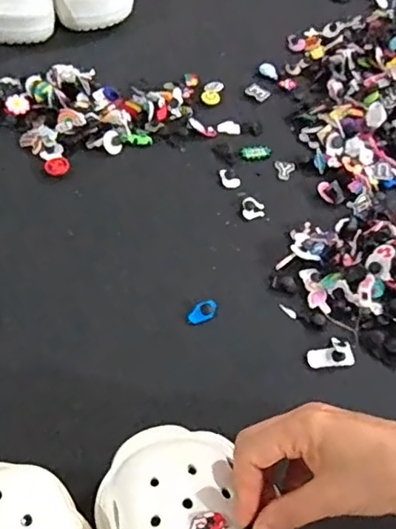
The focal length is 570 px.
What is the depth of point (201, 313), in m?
0.522
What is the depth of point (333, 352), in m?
0.503
